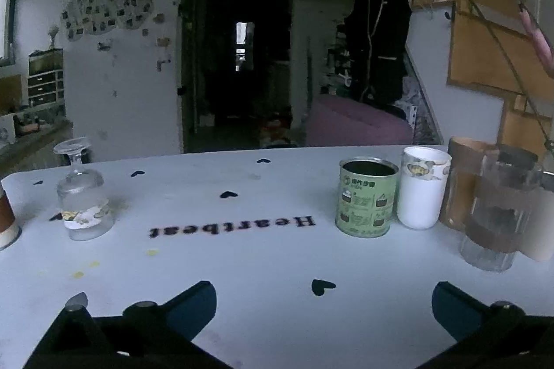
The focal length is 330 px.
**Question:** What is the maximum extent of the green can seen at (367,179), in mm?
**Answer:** It's about 103 mm long.

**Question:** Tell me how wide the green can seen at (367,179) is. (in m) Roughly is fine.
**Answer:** Probably around 0.07 m.

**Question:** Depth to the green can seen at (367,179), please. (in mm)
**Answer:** Close to 359 mm.

